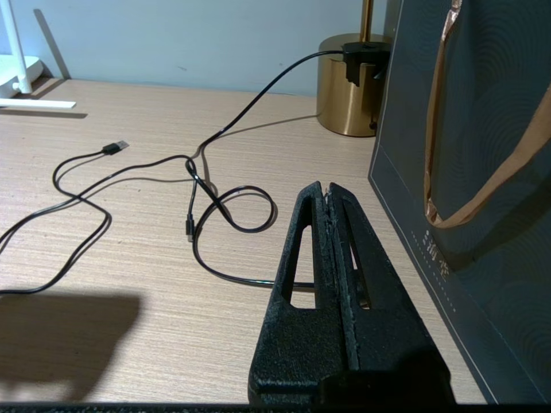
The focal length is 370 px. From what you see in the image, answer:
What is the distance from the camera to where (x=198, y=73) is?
0.661 metres

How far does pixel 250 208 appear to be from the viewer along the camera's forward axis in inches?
17.58

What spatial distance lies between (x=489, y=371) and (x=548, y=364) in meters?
0.070

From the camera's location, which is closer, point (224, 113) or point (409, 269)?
point (409, 269)

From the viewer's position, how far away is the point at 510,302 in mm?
243

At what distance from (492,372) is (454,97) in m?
0.212

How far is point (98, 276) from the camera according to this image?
37.6 centimetres

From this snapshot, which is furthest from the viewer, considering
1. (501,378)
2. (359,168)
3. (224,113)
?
(224,113)

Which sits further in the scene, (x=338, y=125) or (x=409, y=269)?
(x=338, y=125)

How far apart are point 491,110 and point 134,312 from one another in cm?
33.2

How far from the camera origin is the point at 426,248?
1.176 ft

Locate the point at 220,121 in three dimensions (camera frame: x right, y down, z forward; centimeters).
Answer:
(-8.7, -13.5, 59.2)

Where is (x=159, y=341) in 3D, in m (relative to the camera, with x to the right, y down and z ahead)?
(-0.100, 0.116, 0.323)

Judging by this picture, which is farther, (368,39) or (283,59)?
(283,59)

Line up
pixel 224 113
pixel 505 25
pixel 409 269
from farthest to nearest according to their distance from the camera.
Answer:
pixel 224 113, pixel 409 269, pixel 505 25

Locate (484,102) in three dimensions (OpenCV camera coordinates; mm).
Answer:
(139, -69, 236)

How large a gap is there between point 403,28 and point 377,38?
0.679 feet

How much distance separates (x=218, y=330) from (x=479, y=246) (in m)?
0.227

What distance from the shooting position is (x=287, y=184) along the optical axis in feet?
1.570

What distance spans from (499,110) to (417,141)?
0.368 feet

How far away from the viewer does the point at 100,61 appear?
676 mm

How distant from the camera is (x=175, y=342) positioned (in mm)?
322

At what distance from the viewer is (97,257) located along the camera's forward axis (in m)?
0.394
